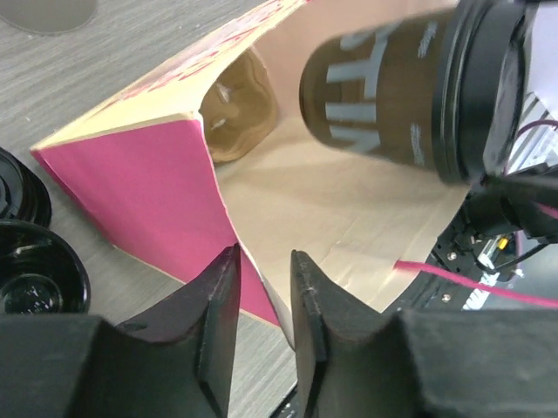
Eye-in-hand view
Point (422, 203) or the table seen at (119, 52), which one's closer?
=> Point (422, 203).
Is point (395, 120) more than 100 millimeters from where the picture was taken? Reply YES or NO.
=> YES.
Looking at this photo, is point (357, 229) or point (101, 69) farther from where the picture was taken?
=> Point (101, 69).
